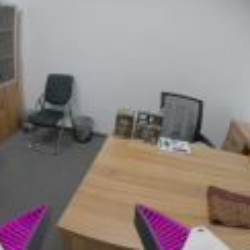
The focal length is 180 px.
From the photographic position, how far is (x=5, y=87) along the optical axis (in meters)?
1.85

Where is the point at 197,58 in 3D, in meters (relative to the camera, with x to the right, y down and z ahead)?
(0.842, -0.749, 1.802)

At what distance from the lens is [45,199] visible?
1352 millimetres

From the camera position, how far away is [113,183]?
684 millimetres

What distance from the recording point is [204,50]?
1.75m

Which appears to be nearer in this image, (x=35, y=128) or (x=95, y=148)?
(x=95, y=148)

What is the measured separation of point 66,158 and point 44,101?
84.2cm

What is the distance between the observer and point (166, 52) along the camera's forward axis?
1.83 meters

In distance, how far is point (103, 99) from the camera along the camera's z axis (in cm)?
216.4

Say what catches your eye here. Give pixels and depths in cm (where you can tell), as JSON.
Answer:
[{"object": "brown checked towel", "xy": [240, 207]}, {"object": "wooden desk", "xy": [152, 187], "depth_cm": 69.2}, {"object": "black chair", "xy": [54, 109]}, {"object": "office chair", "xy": [181, 115], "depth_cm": 144.0}]

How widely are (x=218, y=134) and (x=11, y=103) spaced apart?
2.76 meters

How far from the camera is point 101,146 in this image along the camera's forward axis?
222.9 centimetres

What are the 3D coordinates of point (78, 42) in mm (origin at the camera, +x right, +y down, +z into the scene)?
(-501, -987, 1900)

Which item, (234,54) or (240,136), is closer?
(240,136)

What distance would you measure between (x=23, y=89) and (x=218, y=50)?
2.60 m

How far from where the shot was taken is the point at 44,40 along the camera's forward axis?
1.92 meters

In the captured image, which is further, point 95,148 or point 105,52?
point 95,148

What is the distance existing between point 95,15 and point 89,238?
2.06 meters
